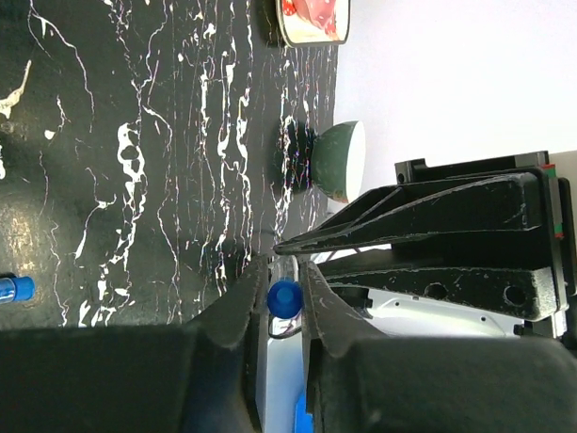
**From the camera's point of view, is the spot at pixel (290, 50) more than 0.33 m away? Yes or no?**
yes

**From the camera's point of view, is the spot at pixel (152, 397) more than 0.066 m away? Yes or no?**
no

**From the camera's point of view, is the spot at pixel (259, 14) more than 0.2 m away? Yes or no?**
yes

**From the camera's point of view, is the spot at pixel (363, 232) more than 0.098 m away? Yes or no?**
yes

